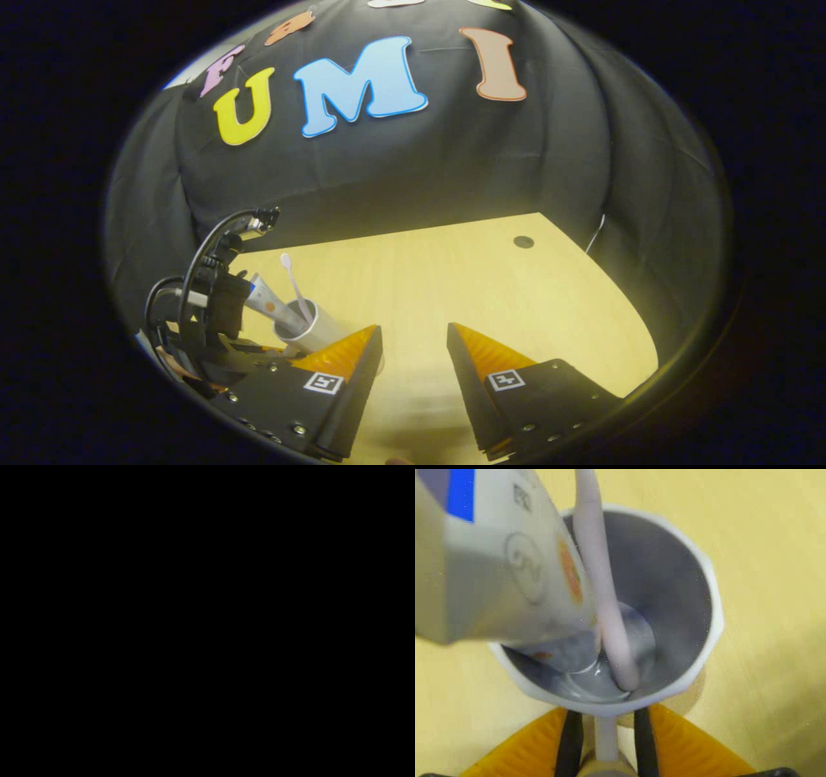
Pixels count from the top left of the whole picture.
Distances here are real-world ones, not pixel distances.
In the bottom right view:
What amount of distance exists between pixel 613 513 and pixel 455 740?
194mm

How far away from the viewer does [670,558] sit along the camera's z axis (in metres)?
0.109

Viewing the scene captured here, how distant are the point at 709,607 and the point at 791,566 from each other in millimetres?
244

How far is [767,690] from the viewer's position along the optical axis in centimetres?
22.6

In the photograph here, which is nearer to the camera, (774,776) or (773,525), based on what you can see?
(774,776)

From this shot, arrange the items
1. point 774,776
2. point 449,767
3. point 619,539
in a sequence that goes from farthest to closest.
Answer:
point 449,767
point 619,539
point 774,776

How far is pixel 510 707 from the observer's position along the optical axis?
191mm

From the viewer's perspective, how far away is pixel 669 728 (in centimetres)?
12.0

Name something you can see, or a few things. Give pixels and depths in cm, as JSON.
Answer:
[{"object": "cup", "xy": [674, 597], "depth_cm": 12.2}]

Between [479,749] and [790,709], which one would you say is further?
[790,709]

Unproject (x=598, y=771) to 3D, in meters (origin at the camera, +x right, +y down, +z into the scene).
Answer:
(-0.006, 0.053, 0.084)

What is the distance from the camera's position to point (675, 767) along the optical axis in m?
0.093

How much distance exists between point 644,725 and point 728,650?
13.6cm

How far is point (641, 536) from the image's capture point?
108mm

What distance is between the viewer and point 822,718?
0.223 metres

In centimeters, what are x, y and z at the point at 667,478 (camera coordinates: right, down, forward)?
(5.4, -17.6, 29.2)

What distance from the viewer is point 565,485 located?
0.873ft

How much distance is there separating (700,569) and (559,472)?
0.253 m
